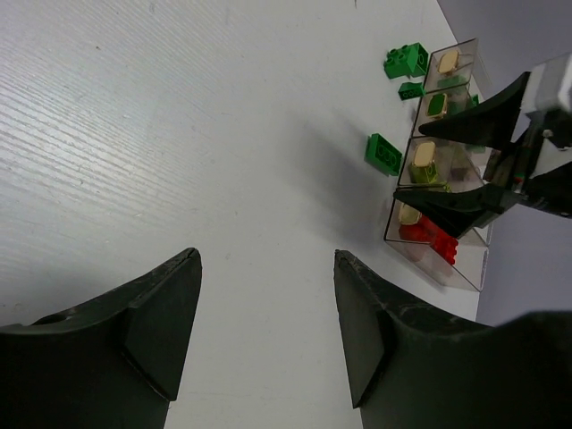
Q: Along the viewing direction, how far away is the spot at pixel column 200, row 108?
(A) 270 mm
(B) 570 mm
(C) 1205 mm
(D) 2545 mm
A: A
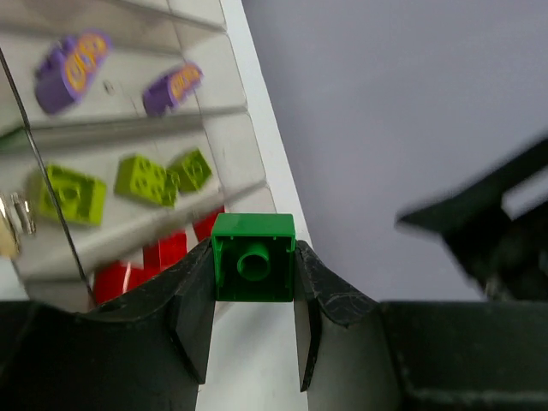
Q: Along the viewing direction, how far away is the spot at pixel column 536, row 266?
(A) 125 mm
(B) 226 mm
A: B
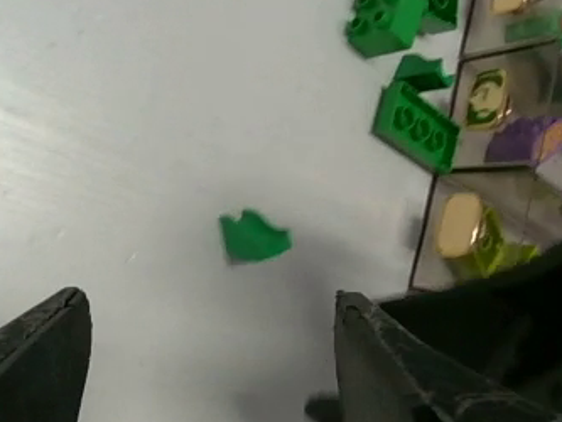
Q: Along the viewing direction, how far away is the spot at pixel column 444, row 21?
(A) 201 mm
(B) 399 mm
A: B
